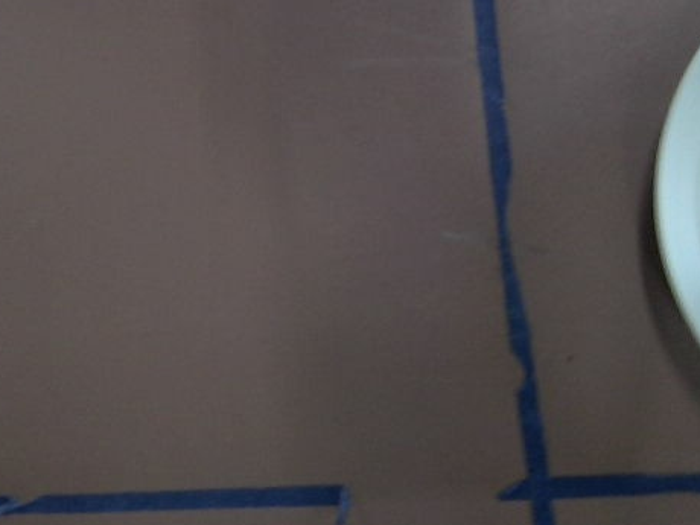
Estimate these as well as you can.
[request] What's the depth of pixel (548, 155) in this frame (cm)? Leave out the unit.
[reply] 32
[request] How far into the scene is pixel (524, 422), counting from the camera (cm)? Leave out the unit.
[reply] 32
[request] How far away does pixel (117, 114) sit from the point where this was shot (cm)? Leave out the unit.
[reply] 37
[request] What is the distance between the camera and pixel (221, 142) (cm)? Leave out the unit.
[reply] 36
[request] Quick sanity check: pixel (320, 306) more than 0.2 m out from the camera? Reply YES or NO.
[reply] YES.
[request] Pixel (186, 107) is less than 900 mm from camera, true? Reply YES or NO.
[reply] YES.
